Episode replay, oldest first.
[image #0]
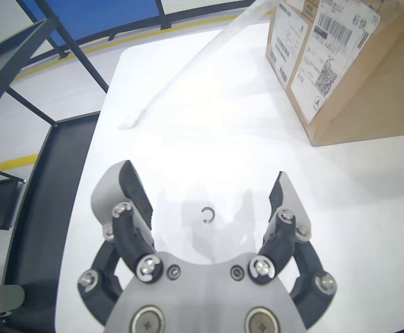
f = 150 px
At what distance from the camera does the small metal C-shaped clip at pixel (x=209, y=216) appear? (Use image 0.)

around 19cm

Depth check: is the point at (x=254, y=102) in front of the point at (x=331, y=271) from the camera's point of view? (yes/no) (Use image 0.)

no

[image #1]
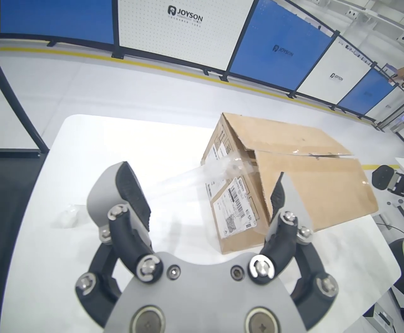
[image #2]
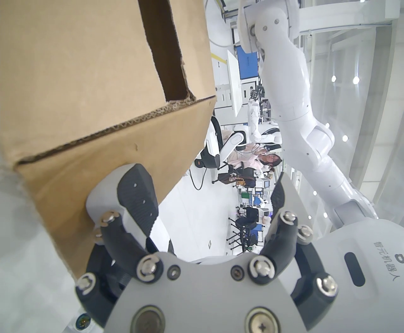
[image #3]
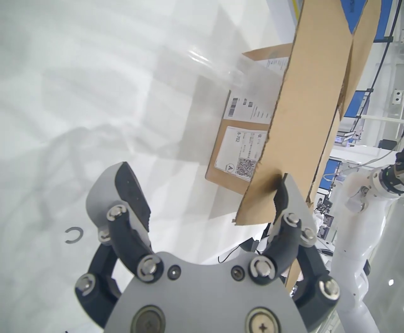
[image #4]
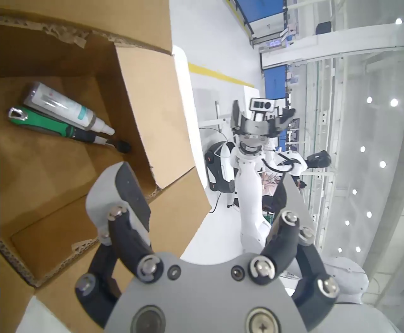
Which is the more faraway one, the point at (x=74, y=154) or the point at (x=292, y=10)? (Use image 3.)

the point at (x=292, y=10)

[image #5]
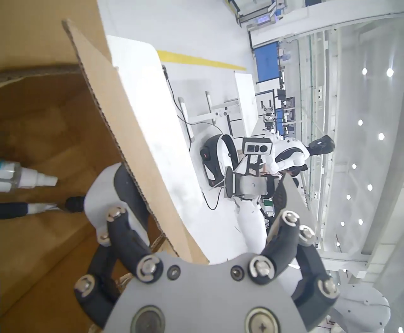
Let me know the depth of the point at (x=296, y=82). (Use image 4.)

around 760cm

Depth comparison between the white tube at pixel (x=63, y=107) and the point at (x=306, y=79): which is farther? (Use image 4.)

the point at (x=306, y=79)

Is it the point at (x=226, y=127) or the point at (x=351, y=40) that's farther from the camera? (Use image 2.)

the point at (x=351, y=40)

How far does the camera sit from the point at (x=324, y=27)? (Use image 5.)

around 488cm

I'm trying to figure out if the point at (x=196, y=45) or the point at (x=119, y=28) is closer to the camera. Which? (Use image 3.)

the point at (x=119, y=28)

